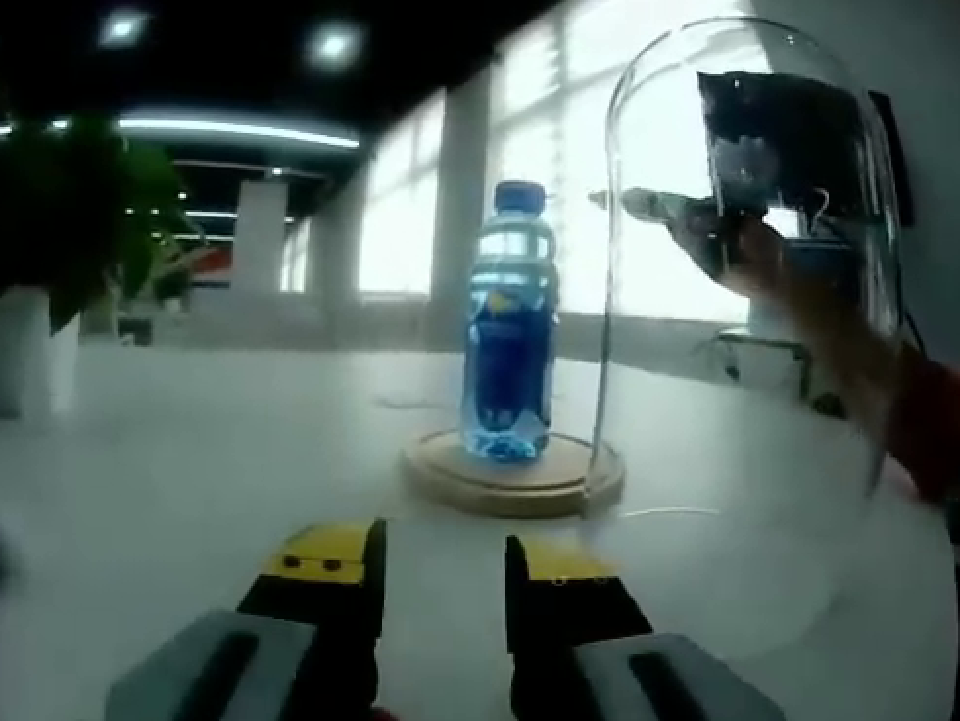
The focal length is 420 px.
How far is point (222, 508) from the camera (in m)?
0.213
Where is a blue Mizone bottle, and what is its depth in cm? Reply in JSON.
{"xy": [512, 330], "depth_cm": 29.1}
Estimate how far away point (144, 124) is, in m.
2.660
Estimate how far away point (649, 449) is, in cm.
39.4
